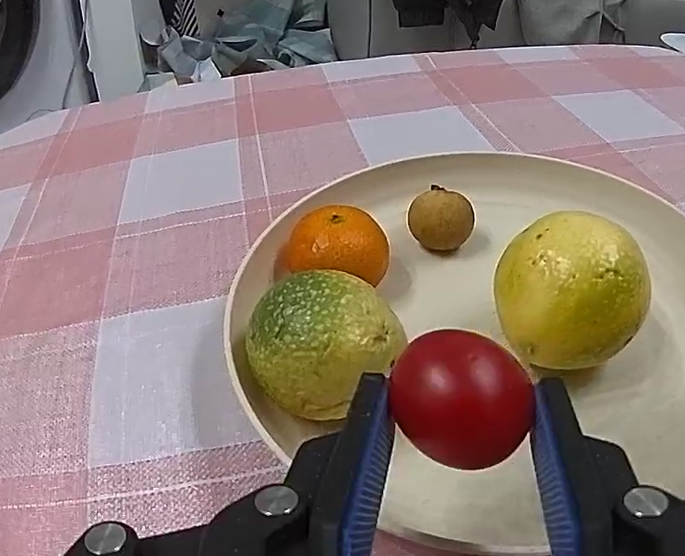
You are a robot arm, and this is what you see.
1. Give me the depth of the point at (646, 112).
36 cm
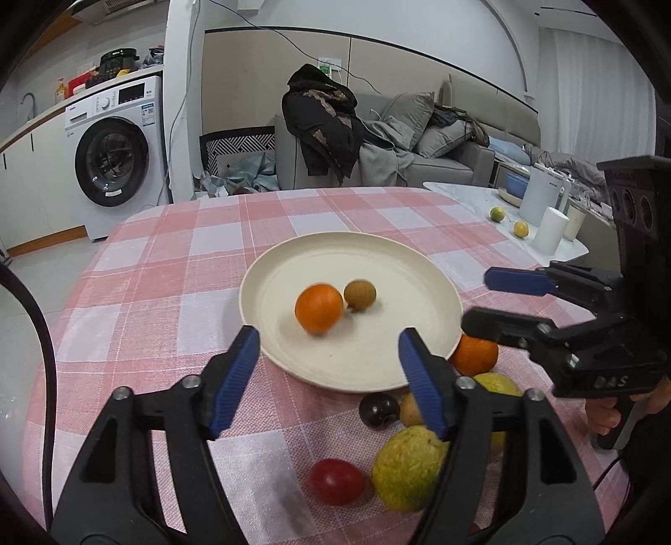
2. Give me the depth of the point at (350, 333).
21 cm
